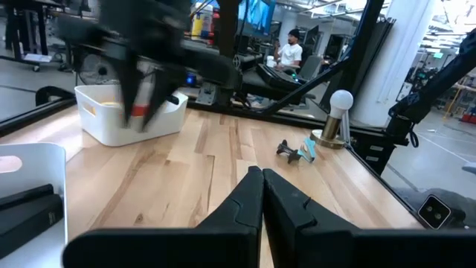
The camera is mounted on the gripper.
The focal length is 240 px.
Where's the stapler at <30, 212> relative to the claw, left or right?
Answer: Left.
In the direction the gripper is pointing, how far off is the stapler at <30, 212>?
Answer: About 11.9 centimetres.
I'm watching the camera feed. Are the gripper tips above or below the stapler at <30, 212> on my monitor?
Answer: Above.
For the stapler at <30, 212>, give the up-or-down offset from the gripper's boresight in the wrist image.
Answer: Down by 11.2 centimetres.
